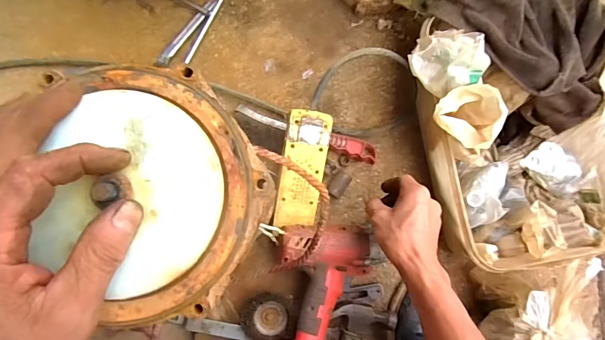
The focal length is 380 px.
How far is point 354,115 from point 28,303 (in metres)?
0.48

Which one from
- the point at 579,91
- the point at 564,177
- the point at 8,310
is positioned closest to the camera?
the point at 8,310

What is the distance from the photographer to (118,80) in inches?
8.73

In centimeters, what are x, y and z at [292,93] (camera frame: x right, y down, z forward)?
(-1.5, -11.6, 58.5)

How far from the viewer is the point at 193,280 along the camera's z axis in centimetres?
21.7

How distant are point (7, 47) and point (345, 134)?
516 millimetres

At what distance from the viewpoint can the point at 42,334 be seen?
17.2 centimetres

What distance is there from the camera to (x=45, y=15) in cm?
57.1

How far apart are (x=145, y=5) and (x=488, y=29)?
48.6 centimetres

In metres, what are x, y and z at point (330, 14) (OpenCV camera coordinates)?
(0.045, -0.246, 0.605)

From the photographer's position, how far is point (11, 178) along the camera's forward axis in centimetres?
17.3

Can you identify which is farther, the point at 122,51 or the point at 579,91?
the point at 122,51

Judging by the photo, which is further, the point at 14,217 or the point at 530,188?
the point at 530,188

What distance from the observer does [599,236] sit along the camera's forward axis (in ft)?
1.65

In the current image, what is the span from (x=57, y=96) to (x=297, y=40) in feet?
1.46

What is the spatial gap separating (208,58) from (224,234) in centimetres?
42.9

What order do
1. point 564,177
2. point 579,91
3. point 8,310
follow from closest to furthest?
point 8,310, point 579,91, point 564,177

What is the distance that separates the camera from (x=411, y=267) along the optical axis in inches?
15.32

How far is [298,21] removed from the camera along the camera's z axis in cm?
60.3

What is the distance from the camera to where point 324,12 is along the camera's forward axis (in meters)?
0.61

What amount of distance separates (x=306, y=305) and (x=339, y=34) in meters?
0.41

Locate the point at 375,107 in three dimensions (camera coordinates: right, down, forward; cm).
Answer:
(11.4, -9.7, 59.2)

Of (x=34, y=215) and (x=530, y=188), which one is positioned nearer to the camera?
(x=34, y=215)
